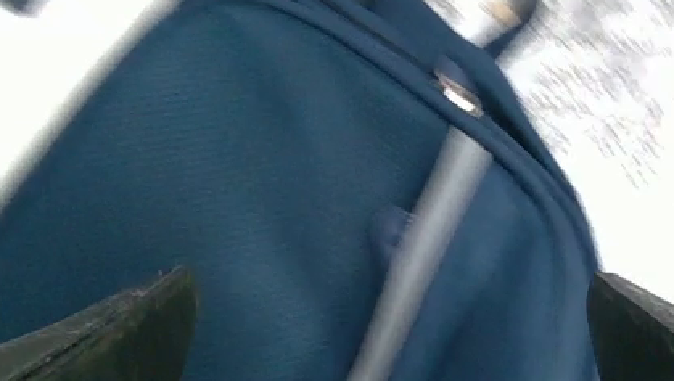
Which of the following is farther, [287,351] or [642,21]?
[642,21]

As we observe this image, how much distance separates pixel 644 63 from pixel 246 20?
0.216 metres

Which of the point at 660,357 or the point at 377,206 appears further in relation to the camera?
the point at 377,206

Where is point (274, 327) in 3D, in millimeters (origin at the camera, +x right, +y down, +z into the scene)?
(-17, 37, 190)

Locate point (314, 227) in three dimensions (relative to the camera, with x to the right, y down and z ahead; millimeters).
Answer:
(-6, 11, 197)

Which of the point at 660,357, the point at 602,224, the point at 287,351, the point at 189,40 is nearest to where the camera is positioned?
the point at 660,357

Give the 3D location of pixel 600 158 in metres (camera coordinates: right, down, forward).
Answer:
(0.125, -0.015, 0.319)

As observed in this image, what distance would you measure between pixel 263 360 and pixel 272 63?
0.283 feet

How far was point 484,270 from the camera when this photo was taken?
19.3 centimetres

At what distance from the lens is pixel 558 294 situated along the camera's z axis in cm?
19.0

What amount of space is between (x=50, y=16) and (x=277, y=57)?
0.070 m

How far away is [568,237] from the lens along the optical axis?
19.4 centimetres

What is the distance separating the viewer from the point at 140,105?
207mm

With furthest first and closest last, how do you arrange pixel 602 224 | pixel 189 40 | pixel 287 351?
pixel 602 224 > pixel 189 40 > pixel 287 351

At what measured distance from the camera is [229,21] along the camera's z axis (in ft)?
0.699

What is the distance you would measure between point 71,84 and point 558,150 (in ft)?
0.697

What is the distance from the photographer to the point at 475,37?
331 millimetres

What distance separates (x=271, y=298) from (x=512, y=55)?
0.645 feet

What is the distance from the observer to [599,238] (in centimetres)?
30.9

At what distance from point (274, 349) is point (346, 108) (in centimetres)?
7.2

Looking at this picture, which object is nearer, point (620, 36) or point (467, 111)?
point (467, 111)

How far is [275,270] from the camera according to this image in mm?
194

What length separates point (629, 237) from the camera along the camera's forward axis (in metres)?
0.309
